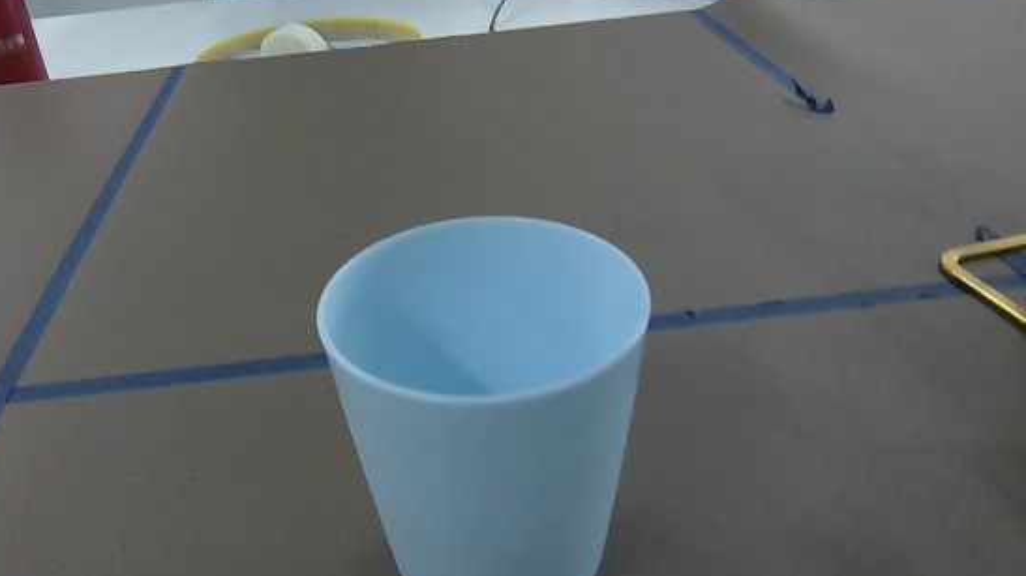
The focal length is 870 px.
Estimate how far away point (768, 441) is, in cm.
27.4
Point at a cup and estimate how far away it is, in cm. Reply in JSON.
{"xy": [482, 338], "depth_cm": 24.4}
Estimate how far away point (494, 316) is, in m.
0.241
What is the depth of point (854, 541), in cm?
23.9
